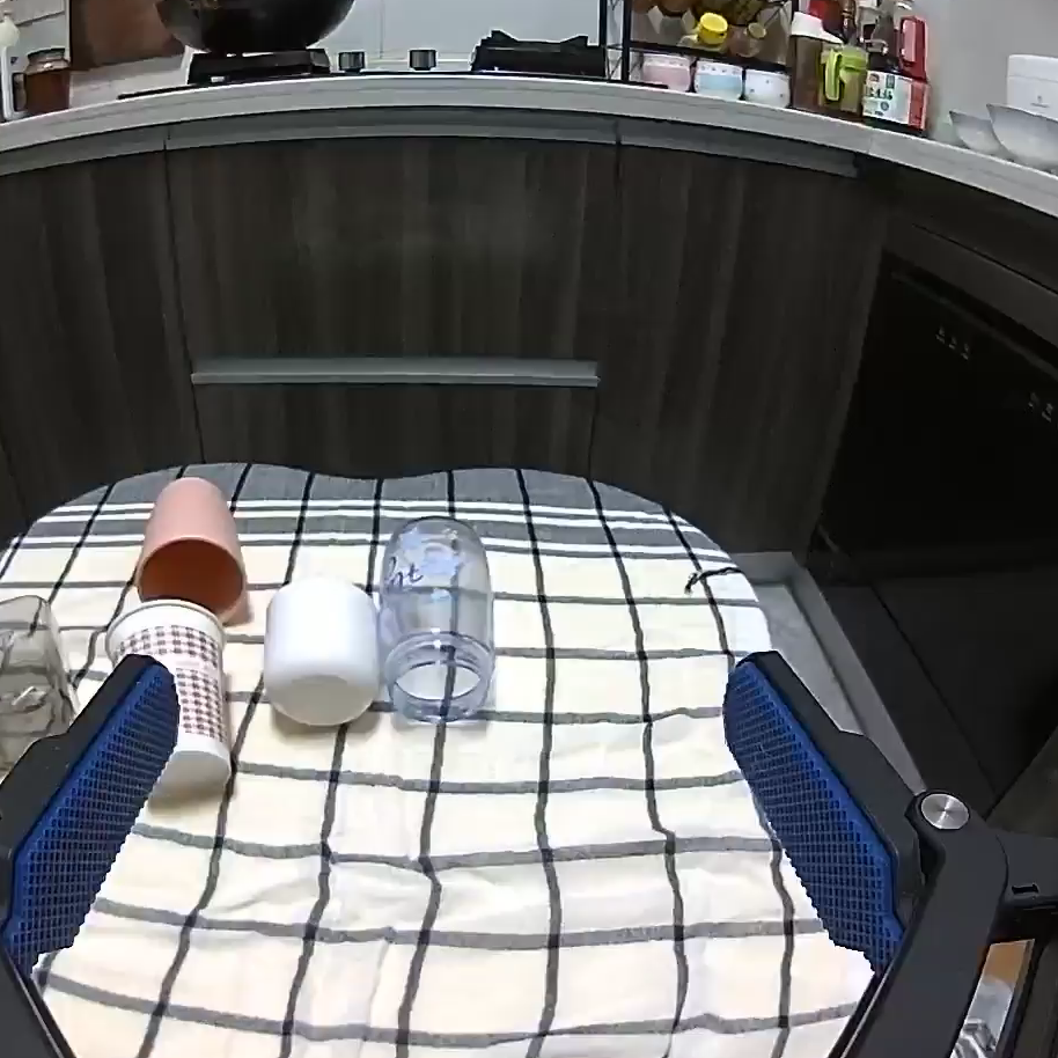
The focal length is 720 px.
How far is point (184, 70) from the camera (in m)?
1.230
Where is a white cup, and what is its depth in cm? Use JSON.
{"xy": [322, 653], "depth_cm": 36.4}
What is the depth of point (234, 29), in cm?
91.7
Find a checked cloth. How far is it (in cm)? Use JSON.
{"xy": [499, 884], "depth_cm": 29.9}
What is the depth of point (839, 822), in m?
0.069
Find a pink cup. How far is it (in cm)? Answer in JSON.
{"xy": [195, 555], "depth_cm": 43.4}
